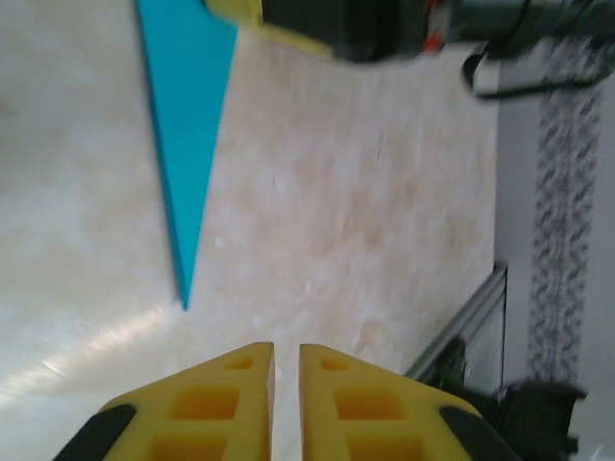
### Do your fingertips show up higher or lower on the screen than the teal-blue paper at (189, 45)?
lower

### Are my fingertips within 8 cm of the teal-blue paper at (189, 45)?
nope

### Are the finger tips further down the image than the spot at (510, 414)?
nope

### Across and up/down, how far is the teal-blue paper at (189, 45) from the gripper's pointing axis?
4.4 cm left, 5.9 cm up

